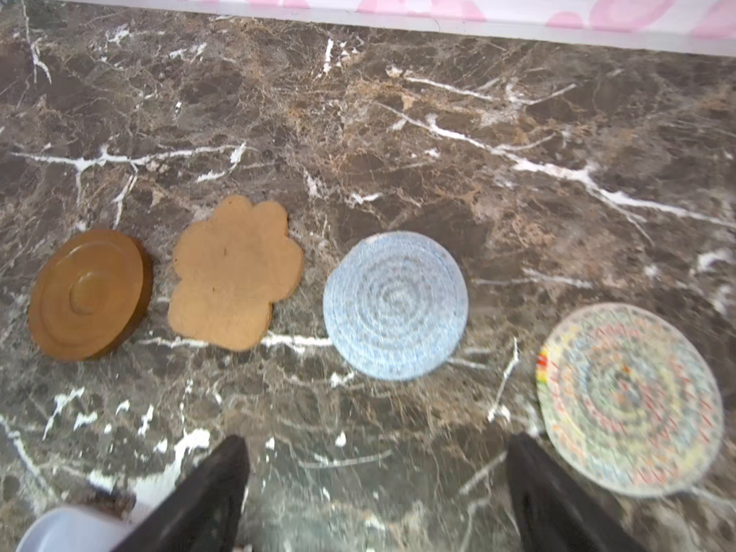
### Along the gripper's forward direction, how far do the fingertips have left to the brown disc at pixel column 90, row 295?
7.4 inches from the fingertips.

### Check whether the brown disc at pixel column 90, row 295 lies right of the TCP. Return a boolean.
False

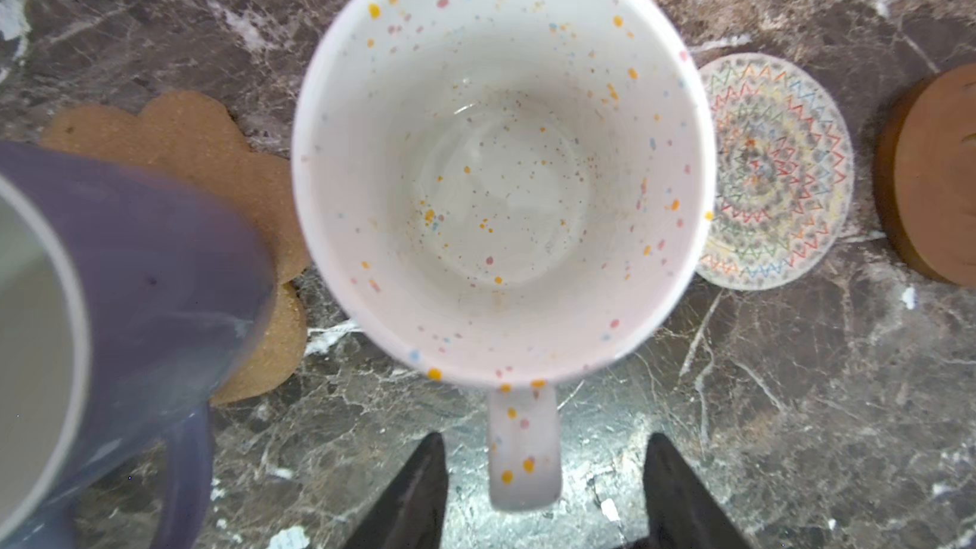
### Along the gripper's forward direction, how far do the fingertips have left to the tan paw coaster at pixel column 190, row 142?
3.9 inches from the fingertips.

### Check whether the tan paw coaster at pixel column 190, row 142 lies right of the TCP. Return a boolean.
False

